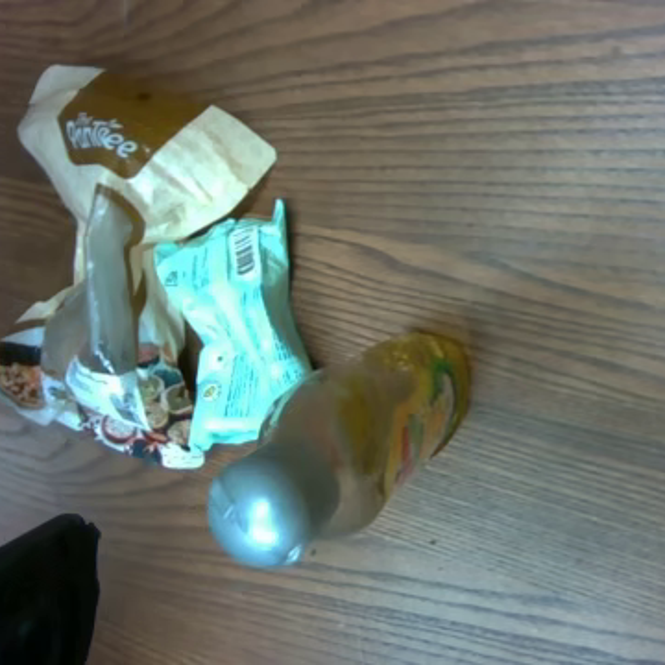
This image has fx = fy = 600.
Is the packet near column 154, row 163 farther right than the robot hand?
no

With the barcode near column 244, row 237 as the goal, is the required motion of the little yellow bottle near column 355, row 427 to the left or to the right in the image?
left

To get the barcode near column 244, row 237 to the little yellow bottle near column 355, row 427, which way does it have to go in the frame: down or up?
down

